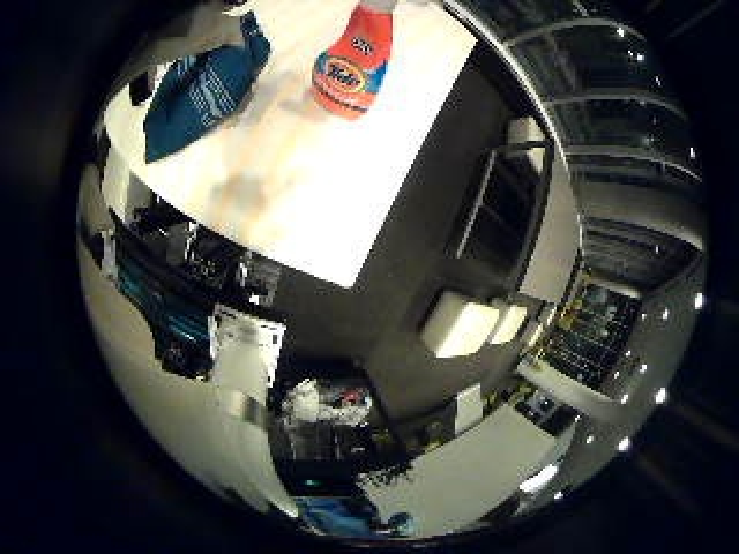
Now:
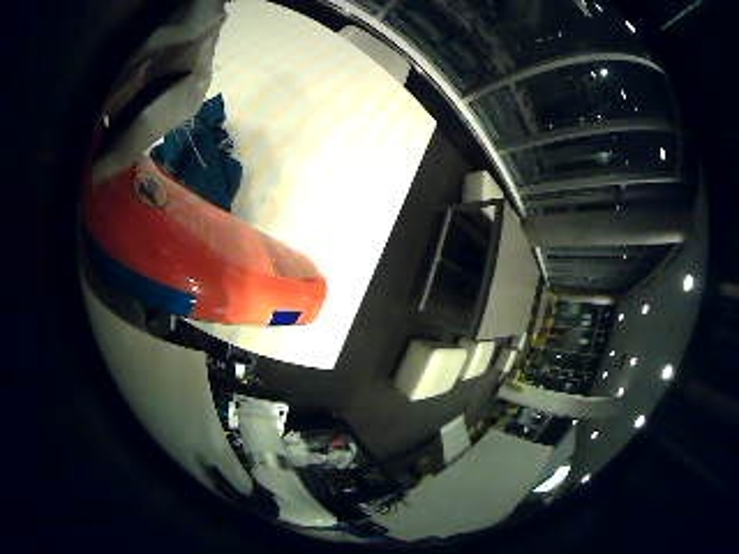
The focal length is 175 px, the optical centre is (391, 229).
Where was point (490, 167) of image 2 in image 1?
[535, 114]
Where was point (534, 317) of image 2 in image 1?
[567, 294]
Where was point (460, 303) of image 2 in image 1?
[498, 262]
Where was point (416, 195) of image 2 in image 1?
[457, 133]
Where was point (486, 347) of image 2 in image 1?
[518, 312]
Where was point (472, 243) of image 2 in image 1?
[514, 195]
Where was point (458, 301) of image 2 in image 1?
[496, 259]
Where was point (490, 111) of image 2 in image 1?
[530, 57]
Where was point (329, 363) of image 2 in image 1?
[347, 281]
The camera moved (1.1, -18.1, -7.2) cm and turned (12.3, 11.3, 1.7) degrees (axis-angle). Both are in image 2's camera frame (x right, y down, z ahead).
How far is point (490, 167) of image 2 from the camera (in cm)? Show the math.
Match in image 1: (535, 114)
Lens distortion: too large to triangulate
Estimated depth ≈ 204.2 cm
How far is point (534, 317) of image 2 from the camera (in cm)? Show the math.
Match in image 1: (567, 294)
Lens distortion: too large to triangulate
Estimated depth ≈ 324.1 cm
